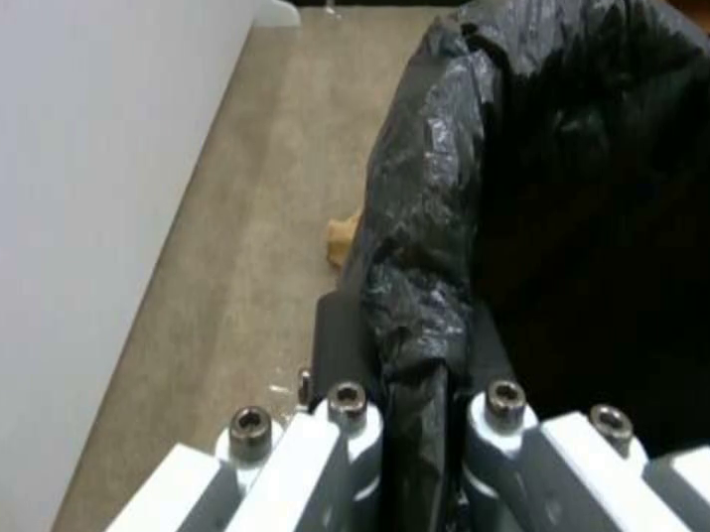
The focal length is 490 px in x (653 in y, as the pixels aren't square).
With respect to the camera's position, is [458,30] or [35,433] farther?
[35,433]

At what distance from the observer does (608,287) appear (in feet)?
0.637

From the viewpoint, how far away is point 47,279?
53.4 centimetres

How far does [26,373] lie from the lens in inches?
19.81

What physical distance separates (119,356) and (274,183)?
0.397 meters

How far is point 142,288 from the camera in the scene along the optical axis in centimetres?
75.3

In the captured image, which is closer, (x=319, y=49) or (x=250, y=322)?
(x=250, y=322)

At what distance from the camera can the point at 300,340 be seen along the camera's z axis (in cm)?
72.3

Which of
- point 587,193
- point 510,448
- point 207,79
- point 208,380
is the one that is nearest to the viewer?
point 510,448

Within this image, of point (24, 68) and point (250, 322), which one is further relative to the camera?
point (250, 322)

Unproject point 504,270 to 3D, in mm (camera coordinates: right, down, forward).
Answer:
(58, 1, 188)

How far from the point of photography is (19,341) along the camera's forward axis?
49.1 cm

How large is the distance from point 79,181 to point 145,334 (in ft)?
0.693

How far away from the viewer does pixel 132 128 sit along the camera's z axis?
2.362 ft

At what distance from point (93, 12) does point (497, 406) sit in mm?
692

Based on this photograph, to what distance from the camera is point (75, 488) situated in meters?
0.582

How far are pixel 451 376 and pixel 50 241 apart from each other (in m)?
0.570

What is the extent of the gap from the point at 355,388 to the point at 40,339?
548 mm

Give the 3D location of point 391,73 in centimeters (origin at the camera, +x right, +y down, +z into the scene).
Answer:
(9.5, -36.4, 123.6)

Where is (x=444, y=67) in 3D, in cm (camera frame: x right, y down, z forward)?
(2.4, -4.0, 13.1)

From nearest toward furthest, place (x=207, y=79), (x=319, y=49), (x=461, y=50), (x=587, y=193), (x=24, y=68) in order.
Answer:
(x=461, y=50) → (x=587, y=193) → (x=24, y=68) → (x=207, y=79) → (x=319, y=49)

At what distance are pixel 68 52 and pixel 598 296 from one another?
23.85 inches

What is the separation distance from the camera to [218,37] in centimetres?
110.1
